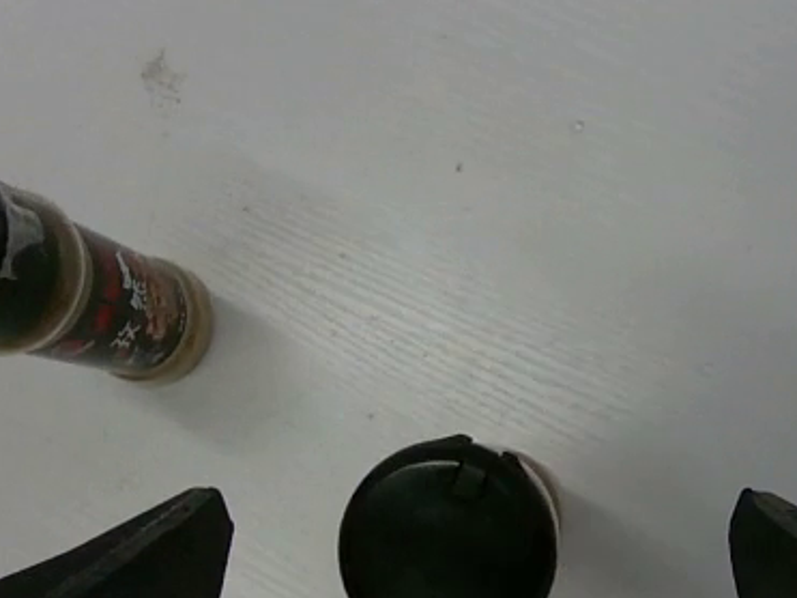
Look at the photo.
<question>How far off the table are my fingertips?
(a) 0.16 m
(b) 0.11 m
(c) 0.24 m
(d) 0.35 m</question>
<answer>b</answer>
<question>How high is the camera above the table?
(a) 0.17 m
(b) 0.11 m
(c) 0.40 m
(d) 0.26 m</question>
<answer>d</answer>
